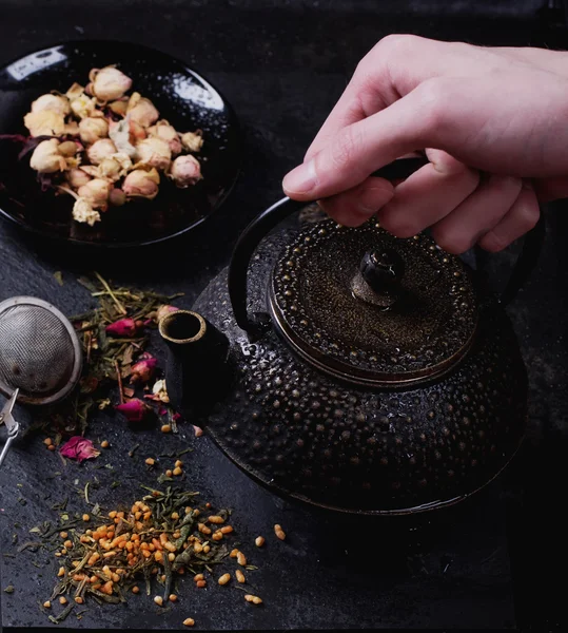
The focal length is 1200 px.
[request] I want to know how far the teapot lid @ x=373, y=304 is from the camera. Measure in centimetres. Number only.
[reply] 46.2
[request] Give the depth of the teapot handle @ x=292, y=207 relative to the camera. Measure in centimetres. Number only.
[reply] 42.6
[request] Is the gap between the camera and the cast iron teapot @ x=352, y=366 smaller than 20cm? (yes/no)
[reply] no
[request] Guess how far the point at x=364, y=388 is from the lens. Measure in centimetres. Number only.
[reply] 45.5
